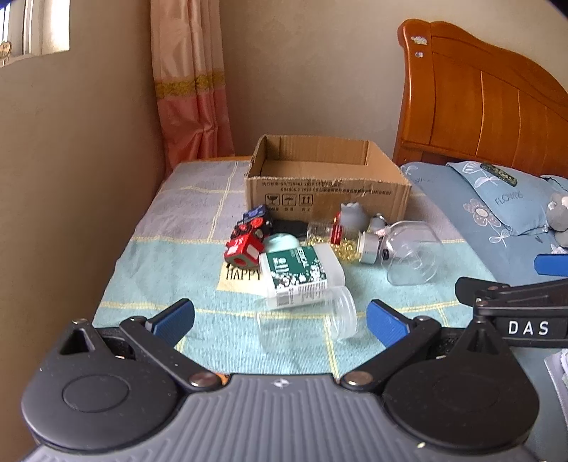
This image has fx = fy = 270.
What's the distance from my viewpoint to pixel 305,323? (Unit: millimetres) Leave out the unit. 270
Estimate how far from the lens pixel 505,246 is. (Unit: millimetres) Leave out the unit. 531
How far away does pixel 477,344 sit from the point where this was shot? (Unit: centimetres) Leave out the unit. 7.4
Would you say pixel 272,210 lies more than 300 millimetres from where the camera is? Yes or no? Yes
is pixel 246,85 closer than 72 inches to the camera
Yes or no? Yes
